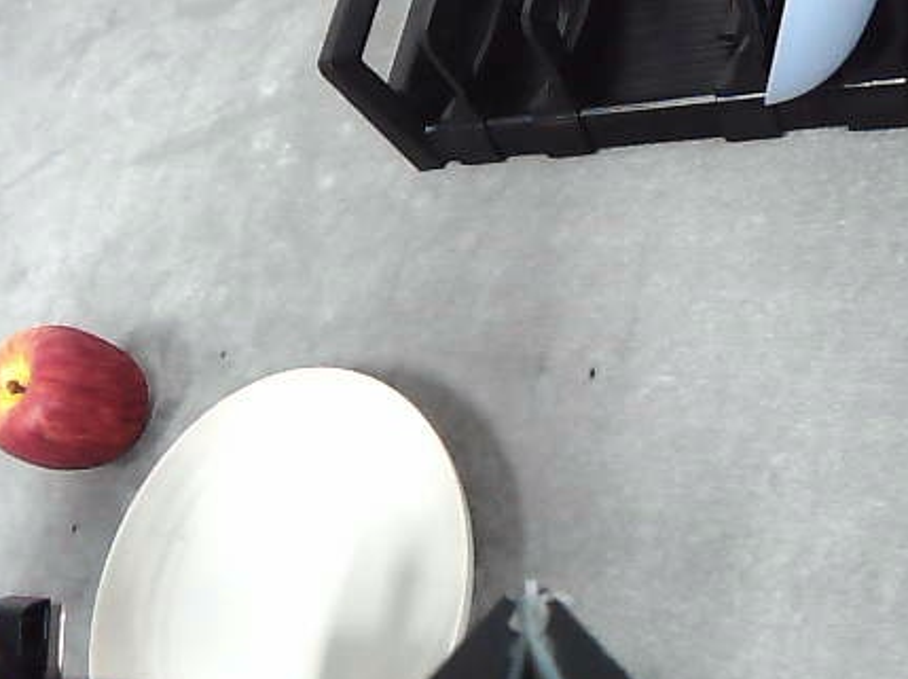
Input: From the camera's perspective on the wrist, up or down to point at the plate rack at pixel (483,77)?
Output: That's a move up.
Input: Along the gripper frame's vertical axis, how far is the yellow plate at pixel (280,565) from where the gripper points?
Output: The gripper should go 14.1 cm down.
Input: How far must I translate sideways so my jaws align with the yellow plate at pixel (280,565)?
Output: It comes to 11.7 cm left.
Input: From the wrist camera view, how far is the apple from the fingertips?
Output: I estimate 40.2 cm.
